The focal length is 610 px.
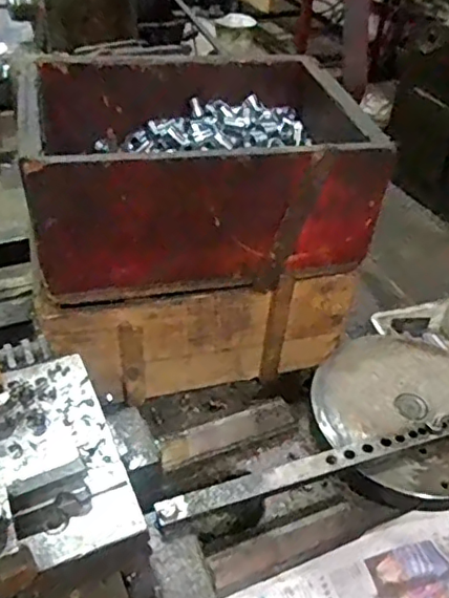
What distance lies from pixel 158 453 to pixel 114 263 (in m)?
0.186

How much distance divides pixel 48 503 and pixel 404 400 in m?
0.342

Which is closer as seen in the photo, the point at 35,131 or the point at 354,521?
the point at 354,521

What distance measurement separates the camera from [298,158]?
0.576 m

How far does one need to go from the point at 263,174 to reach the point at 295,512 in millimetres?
310

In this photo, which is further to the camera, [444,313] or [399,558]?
[444,313]

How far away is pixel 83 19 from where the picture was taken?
1185 millimetres

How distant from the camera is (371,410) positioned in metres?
0.569

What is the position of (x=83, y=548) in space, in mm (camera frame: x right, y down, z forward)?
(-93, 164, 397)

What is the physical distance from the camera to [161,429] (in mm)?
715

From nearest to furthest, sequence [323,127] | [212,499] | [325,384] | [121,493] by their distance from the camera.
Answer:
[121,493] → [212,499] → [325,384] → [323,127]

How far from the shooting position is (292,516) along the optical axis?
0.520 m

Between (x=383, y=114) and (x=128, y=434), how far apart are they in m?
2.574

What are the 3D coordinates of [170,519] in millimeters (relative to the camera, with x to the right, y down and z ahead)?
(-42, 171, 465)

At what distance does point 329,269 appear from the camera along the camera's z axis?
673 mm

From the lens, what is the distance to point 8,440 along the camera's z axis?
1.510ft

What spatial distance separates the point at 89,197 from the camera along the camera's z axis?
0.538 meters

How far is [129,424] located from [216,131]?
34.2cm

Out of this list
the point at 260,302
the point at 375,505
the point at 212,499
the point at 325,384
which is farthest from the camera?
the point at 260,302

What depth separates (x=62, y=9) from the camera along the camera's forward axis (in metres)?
1.173

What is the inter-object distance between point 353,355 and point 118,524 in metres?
0.306

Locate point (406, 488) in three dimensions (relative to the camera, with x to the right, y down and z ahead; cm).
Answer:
(15.5, 16.2, 51.0)

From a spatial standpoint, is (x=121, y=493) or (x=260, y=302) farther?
(x=260, y=302)
